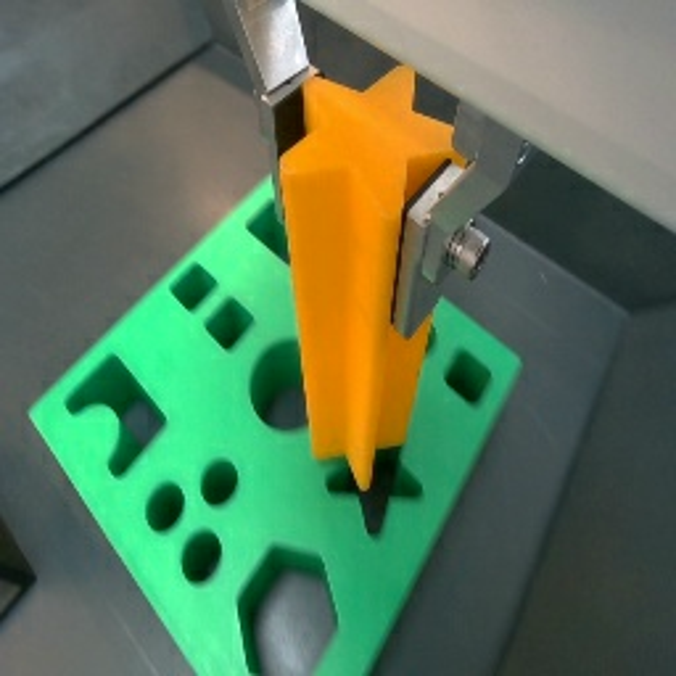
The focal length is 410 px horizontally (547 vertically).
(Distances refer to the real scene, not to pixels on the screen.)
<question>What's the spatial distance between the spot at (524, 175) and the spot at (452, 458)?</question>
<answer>Taking depth into account, the spot at (524, 175) and the spot at (452, 458) are 22.1 centimetres apart.</answer>
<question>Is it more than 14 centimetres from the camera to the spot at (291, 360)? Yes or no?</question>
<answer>yes</answer>
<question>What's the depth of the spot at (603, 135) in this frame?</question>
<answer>The spot at (603, 135) sits 6.1 centimetres from the camera.</answer>
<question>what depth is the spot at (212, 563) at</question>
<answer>The z-distance from the camera to the spot at (212, 563) is 25.7 centimetres.</answer>
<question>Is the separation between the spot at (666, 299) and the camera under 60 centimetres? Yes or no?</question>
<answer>yes</answer>
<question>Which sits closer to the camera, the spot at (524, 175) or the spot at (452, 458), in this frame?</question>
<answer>Out of the spot at (524, 175) and the spot at (452, 458), closest to the camera is the spot at (452, 458).</answer>
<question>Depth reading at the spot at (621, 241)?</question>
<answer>The spot at (621, 241) lies at roughly 33.4 centimetres from the camera.</answer>
